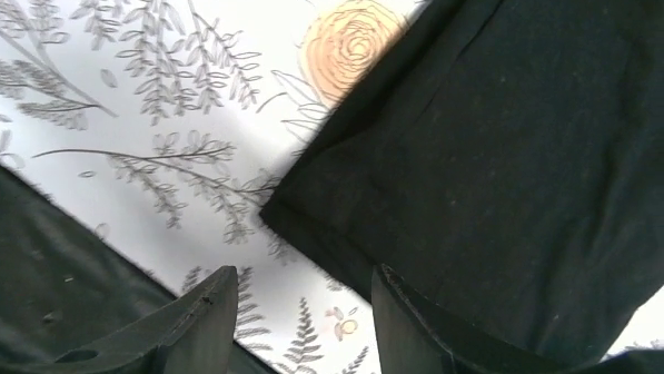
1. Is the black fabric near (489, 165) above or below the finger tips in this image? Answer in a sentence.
In the image, the black fabric near (489, 165) is above the finger tips.
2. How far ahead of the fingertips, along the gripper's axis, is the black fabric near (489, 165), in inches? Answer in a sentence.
The approach depth from the fingertips to the black fabric near (489, 165) is about 1.8 inches.
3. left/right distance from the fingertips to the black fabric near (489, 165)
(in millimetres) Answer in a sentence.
Lining my fingers up with the black fabric near (489, 165) takes a sideways move of 72 millimetres right.
